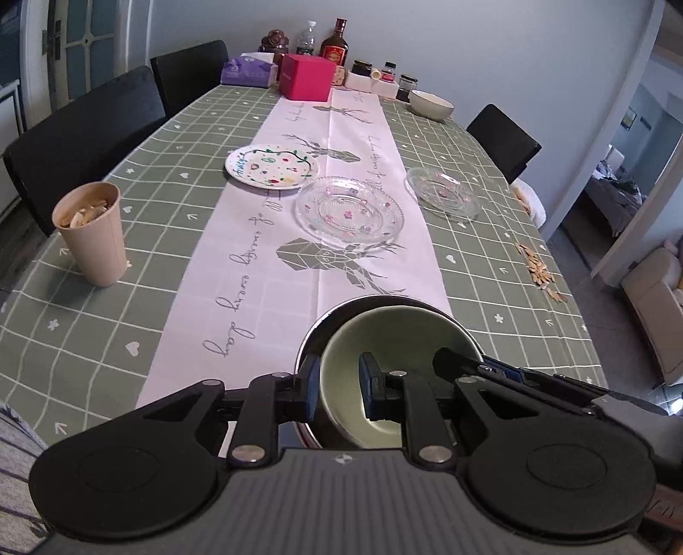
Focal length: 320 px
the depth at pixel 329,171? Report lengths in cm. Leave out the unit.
49.2

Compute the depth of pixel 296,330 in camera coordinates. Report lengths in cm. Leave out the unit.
28.5

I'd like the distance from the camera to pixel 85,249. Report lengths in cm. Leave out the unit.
21.3

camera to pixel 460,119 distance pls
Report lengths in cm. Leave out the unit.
109.4

